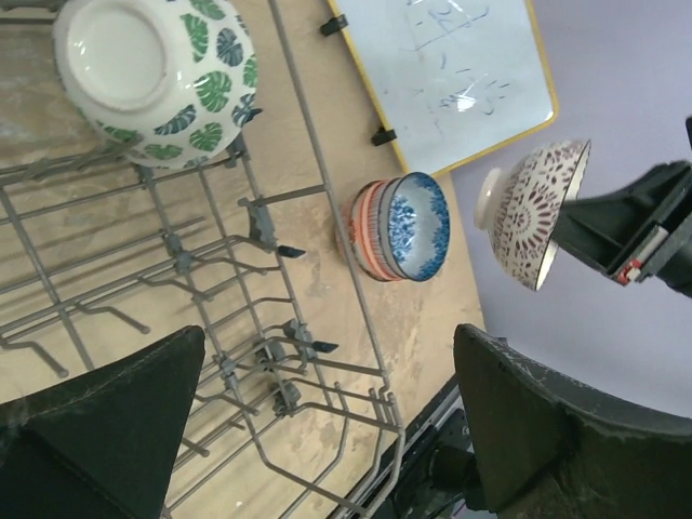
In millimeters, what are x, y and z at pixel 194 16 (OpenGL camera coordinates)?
(-85, 133, -225)

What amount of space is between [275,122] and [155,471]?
1.319ft

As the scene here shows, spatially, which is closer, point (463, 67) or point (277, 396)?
point (277, 396)

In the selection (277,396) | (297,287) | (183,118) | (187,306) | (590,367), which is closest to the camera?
(183,118)

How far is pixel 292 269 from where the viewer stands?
1.515ft

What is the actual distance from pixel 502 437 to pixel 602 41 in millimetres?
645

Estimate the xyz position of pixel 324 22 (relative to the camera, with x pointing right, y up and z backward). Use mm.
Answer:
(-33, 296, -513)

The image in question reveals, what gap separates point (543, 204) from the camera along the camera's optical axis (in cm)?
28.0

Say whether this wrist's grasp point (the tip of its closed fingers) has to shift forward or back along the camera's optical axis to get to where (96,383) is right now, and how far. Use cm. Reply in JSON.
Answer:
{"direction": "back", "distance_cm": 5.6}

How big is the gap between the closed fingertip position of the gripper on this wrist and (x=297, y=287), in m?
0.322

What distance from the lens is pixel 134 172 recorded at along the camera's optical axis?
0.346 meters

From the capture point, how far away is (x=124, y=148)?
0.248 metres

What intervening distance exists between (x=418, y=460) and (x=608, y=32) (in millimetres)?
638

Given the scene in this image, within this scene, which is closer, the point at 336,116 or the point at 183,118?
the point at 183,118

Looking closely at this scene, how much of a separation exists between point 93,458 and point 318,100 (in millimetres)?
478

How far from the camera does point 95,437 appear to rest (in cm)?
8.4

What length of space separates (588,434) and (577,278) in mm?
711

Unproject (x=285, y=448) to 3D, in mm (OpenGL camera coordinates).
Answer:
(-70, -196, -444)

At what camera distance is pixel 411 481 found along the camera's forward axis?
580 millimetres

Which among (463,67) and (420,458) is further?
(420,458)

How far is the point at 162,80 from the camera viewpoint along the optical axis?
22.0 centimetres

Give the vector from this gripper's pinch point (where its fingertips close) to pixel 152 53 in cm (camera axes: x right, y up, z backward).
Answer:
(-9.6, 13.5, -6.9)

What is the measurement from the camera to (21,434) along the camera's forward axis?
0.216 ft

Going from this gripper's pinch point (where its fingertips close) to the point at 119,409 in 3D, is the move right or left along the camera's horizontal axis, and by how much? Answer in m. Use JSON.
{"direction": "left", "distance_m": 0.044}

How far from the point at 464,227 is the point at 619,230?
437 millimetres

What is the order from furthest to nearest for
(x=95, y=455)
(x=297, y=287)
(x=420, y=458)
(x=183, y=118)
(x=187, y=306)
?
(x=420, y=458)
(x=297, y=287)
(x=187, y=306)
(x=183, y=118)
(x=95, y=455)

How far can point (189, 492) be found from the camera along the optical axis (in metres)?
0.343
